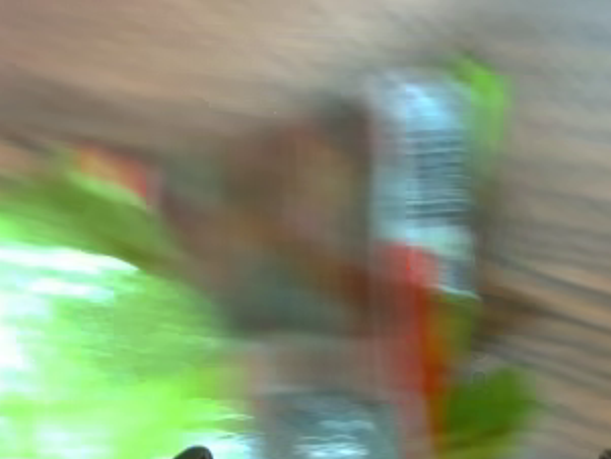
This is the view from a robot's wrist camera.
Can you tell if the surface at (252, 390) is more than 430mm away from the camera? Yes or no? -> No
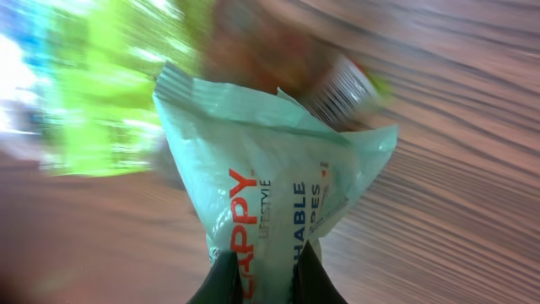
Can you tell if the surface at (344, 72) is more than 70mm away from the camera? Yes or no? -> Yes
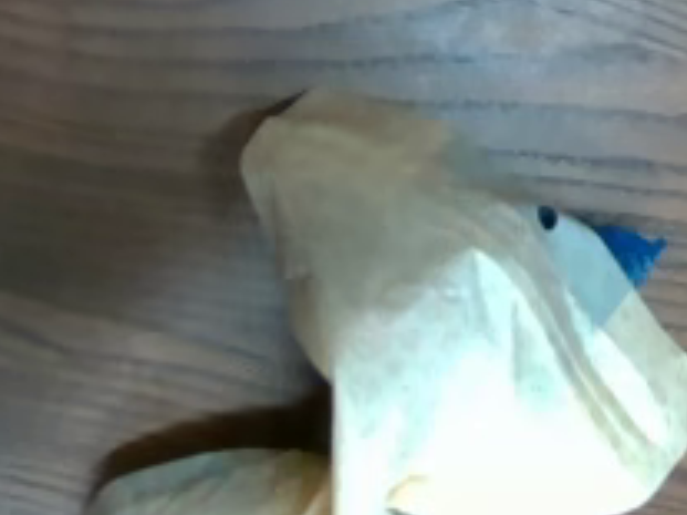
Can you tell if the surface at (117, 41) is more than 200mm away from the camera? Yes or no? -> Yes
